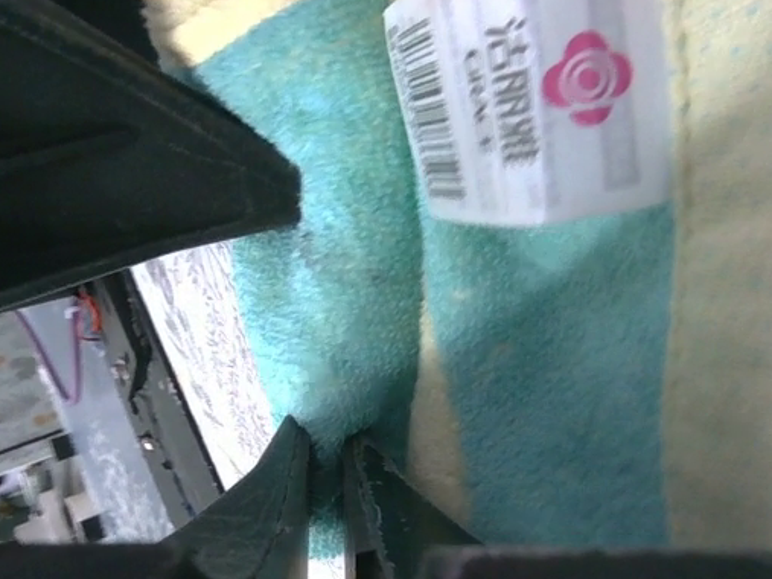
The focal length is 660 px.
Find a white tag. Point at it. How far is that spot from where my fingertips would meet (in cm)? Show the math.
Where the fingertips would meet: at (329, 425), depth ≈ 14.9 cm
White tag: at (527, 51), depth ≈ 8.2 cm
Forward = object depth − fingertip depth = 8.2 − 14.9 = -6.7 cm
Right of the fingertips ≈ 2.5 cm
Down from the fingertips ≈ -5.4 cm
Distance = √(forward² + right² + down²) = √((-6.7)² + 2.5² + (-5.4)²) = 9.0 cm
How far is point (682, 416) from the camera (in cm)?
9.4
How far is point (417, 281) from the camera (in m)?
0.12
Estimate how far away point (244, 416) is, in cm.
27.0
